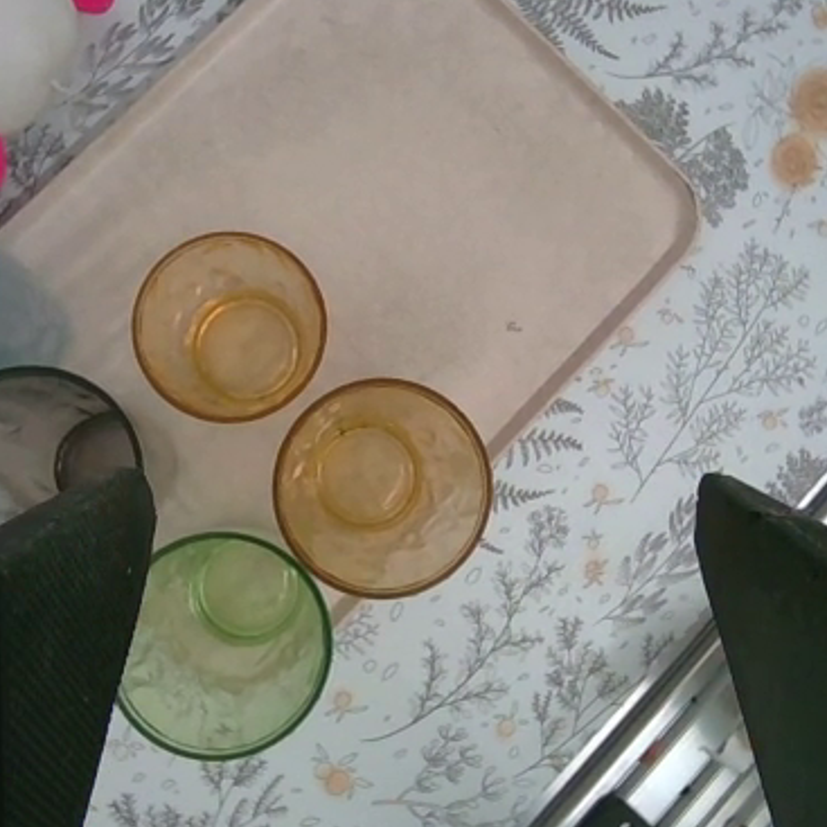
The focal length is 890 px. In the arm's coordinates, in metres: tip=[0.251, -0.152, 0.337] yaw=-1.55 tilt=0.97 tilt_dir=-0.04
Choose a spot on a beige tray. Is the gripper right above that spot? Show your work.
Beige tray: at (372, 118)
Where the gripper would land: (373, 471)
Gap right in the picture: about -0.001 m
Gap up in the picture: about 0.194 m
Picture right, in the arm's axes = (cos(yaw), sin(yaw)) = (cos(-1.55), sin(-1.55)) = (0.021, -1.000)
Picture up, in the arm's axes = (-sin(yaw), cos(yaw)) = (1.000, 0.021)
Move = gap right * picture right + gap up * picture up = -0.001 * (0.021, -1.000) + 0.194 * (1.000, 0.021) = (0.194, 0.005) m
Goal = tip + move = (0.251, -0.152) + (0.194, 0.005) = (0.445, -0.147) m
Length of the move = sqrt(0.194^2 + 0.005^2) = 0.194 m
Lined up (within 0.02 m)? 0.194 >= 0.02, so no
